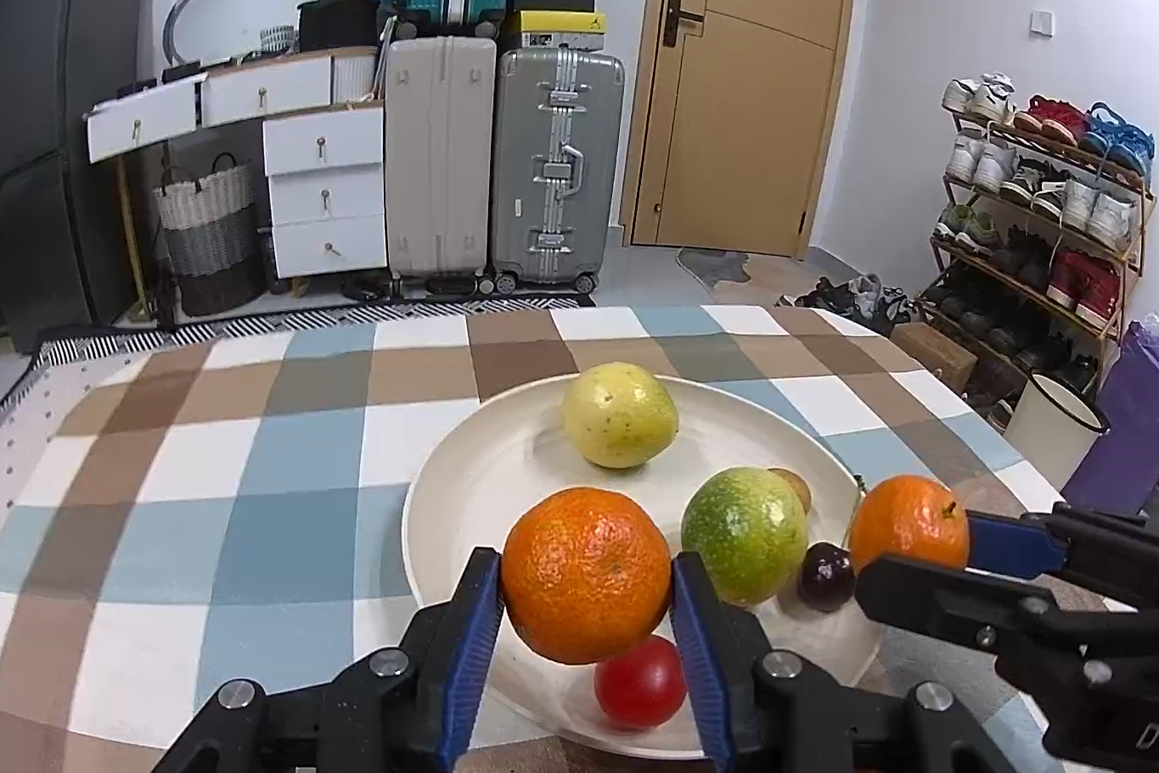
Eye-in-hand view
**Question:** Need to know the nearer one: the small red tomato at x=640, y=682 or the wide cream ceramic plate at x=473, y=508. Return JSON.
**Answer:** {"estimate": "small red tomato"}

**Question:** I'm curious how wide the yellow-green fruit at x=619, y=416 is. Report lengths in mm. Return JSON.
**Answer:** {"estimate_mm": 48}

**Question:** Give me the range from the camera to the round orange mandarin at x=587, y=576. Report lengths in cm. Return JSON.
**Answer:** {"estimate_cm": 10.4}

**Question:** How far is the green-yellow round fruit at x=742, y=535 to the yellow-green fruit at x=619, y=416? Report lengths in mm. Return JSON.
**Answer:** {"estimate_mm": 79}

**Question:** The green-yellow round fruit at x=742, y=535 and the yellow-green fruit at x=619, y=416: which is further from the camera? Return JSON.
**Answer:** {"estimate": "yellow-green fruit"}

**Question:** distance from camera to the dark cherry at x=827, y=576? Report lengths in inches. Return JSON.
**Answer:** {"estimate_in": 7.1}

